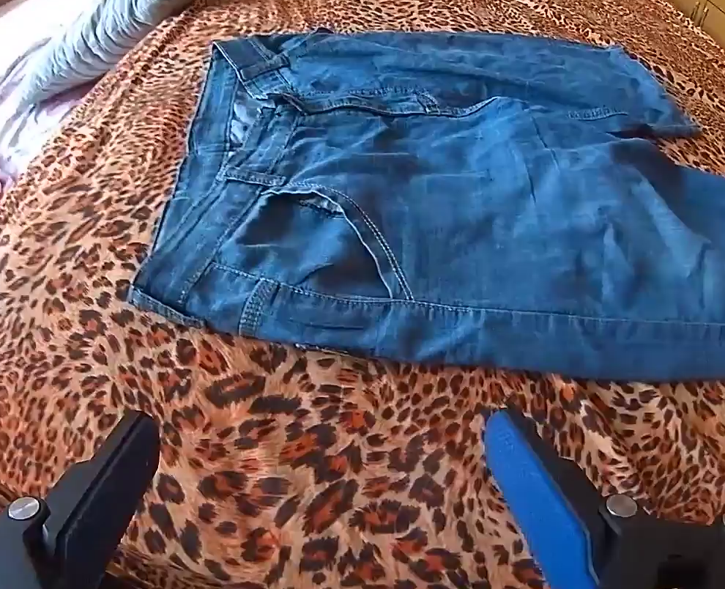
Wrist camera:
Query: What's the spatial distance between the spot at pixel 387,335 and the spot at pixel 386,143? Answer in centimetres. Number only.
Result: 20.5
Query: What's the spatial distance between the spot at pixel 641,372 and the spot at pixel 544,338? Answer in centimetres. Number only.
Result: 7.8
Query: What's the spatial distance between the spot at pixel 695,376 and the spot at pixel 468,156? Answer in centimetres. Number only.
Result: 27.0
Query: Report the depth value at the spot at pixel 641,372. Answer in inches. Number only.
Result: 10.6
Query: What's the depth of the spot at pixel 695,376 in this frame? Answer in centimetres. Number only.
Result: 26.5
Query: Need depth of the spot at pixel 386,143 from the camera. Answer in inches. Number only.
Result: 16.2
